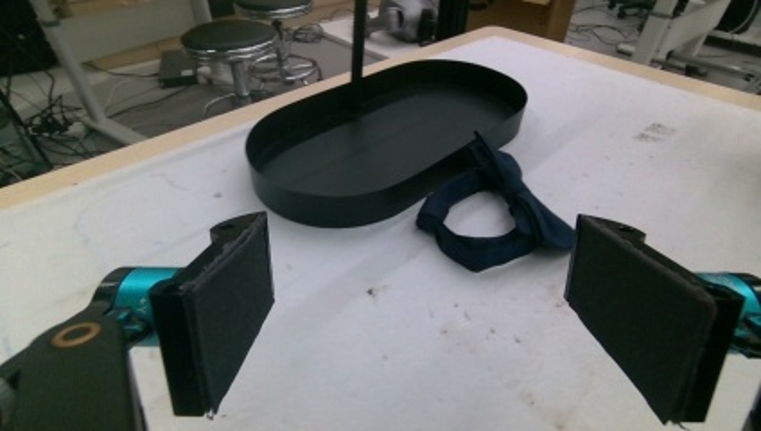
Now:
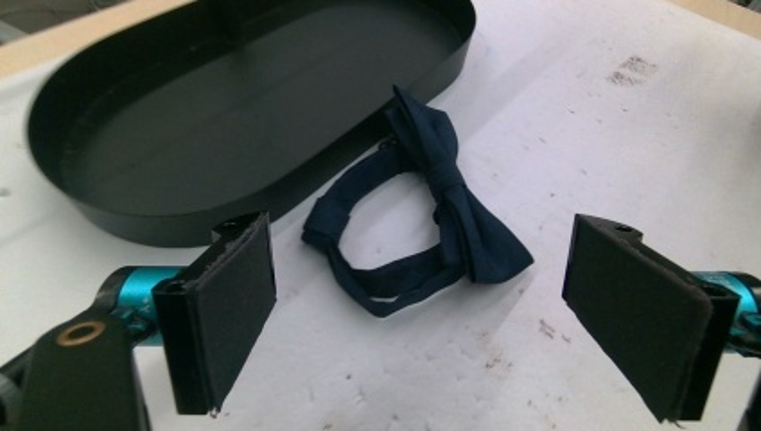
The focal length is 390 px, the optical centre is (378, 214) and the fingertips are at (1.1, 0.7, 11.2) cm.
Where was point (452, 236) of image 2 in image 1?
[525, 220]
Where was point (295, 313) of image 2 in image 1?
[414, 268]
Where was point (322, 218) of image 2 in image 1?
[431, 205]
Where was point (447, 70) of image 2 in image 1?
[509, 128]
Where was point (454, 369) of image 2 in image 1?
[532, 306]
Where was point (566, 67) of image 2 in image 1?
[600, 130]
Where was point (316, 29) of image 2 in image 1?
[408, 108]
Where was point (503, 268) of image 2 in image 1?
[564, 243]
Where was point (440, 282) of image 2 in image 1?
[518, 251]
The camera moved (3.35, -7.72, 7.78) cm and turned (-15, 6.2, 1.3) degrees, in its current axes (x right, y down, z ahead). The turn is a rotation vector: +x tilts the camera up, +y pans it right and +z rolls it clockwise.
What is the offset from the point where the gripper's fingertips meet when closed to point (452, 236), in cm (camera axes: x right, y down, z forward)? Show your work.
Match in image 1: (525, 220)
Lens distortion: small
Corrected for the turn = (525, 220) rotated by (15, -6.2, -1.3) degrees = (481, 115)
Shift in y = 115 - 236 = -121 px
Pixels from centre = 115 - 214 = -99 px
Depth = (focal length × move down - pixels from centre × move ahead) / shift = (390 × (-7.72) - (-99) × 7.78) / (-121) = (-3010.8 - (-770.22)) / (-121) = -2240.58 / (-121) = 18.5 cm
Right of the camera = (x - centre x) × depth / focal length = (452 - 378) × 18.5 / 390 = 3.5 cm
Down from the camera = (y - centre y) × depth / focal length = (236 - 214) × 18.5 / 390 = 1.0 cm
Offset = (right, down, depth) - fingertips = (3.5, 1.0, 18.5) - (1.1, 0.7, 11.2) = (2.4, 0.3, 7.3) cm
Between the fingers? no
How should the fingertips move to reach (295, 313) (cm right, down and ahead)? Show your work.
Match in image 1: (414, 268)
Lens distortion: small
Corrected for the turn = (414, 268) rotated by (15, -6.2, -1.3) degrees = (371, 165)
Shift in y = 165 - 313 = -148 px
Pixels from centre = 165 - 214 = -49 px
Depth = (focal length × move down - pixels from centre × move ahead) / shift = (390 × (-7.72) - (-49) × 7.78) / (-148) = (-3010.8 - (-381.22)) / (-148) = -2629.58 / (-148) = 17.8 cm
Right of the camera = (x - centre x) × depth / focal length = (295 - 378) × 17.8 / 390 = -3.8 cm
Down from the camera = (y - centre y) × depth / focal length = (313 - 214) × 17.8 / 390 = 4.5 cm
Offset = (right, down, depth) - fingertips = (-3.8, 4.5, 17.8) - (1.1, 0.7, 11.2) = (-4.9, 3.8, 6.6) cm
Between the fingers? no
